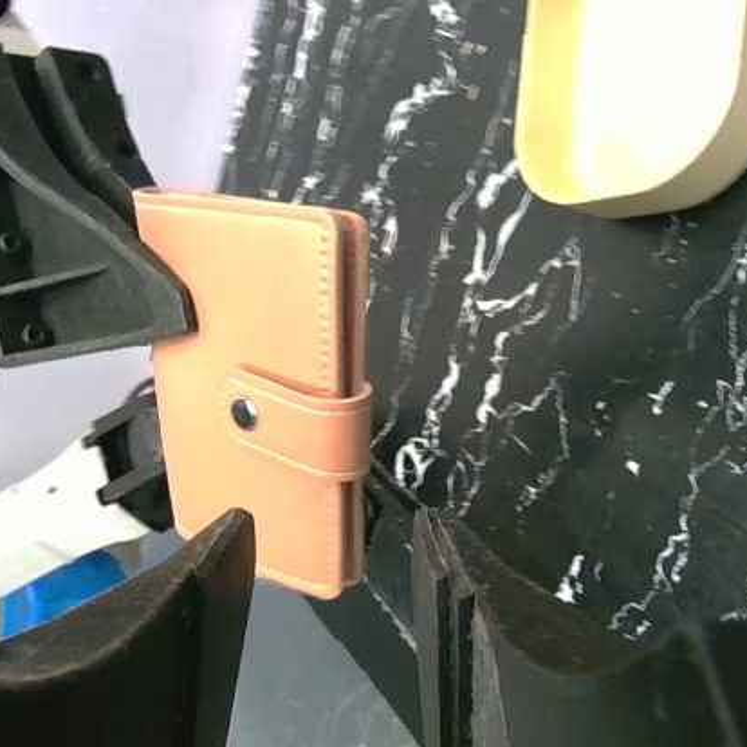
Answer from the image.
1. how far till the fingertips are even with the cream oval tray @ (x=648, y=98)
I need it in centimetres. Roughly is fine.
24
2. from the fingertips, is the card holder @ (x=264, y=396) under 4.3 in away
Yes.
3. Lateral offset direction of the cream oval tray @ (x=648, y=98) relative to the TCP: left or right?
right
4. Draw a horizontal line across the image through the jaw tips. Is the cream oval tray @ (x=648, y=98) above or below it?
Above.
